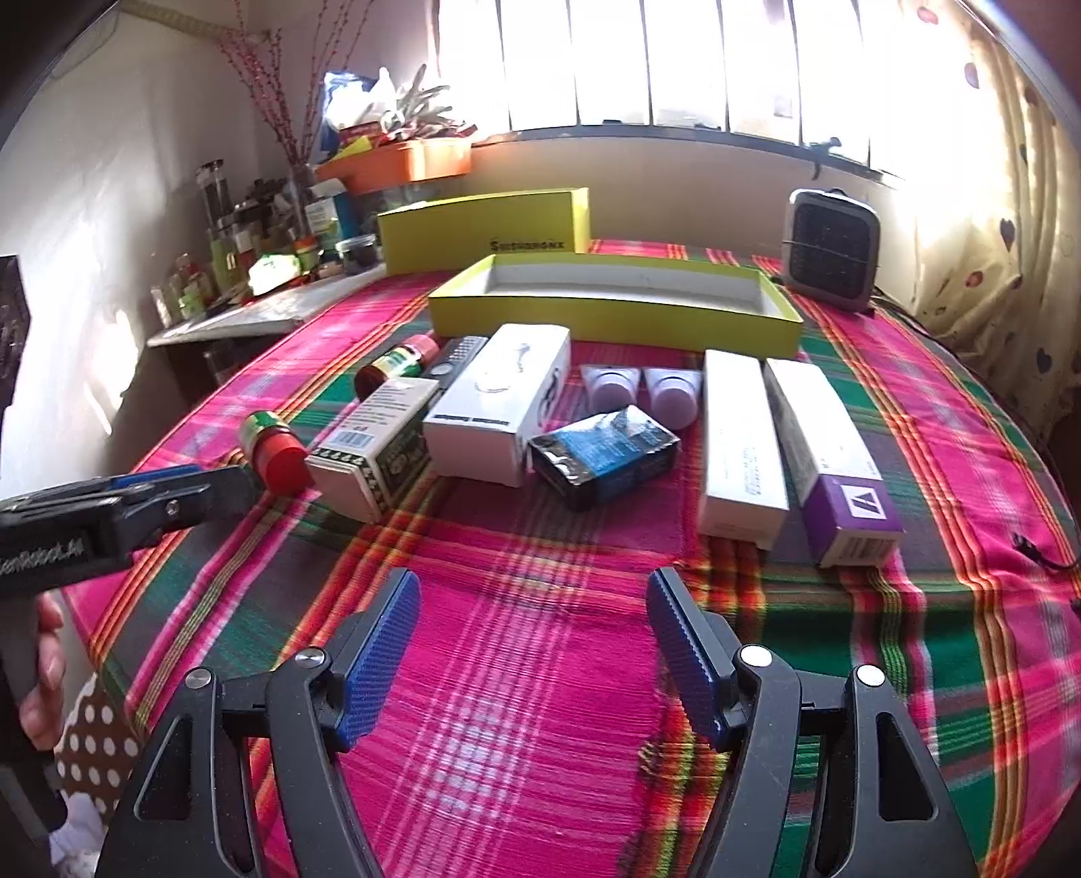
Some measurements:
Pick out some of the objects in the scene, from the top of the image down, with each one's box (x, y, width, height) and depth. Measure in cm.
orange planter: [315, 138, 156, 57]; 54.4 cm
black gray heater: [782, 189, 98, 122]; 32.5 cm
yellow-green open box: [430, 253, 373, 106]; 25.4 cm
white box: [424, 324, 146, 162]; 16.5 cm
red-capped bottle: [354, 334, 86, 68]; 23.6 cm
black remote control: [421, 336, 67, 66]; 23.9 cm
white box: [698, 350, 90, 200]; 13.7 cm
white box: [764, 359, 117, 147]; 15.9 cm
white purple box: [763, 359, 141, 208]; 12.2 cm
white tube: [580, 365, 61, 49]; 19.5 cm
white tube: [645, 368, 57, 63]; 19.0 cm
white box: [305, 378, 134, 145]; 15.7 cm
blue black small box: [530, 405, 150, 106]; 16.3 cm
red-capped bottle: [239, 411, 74, 85]; 17.4 cm

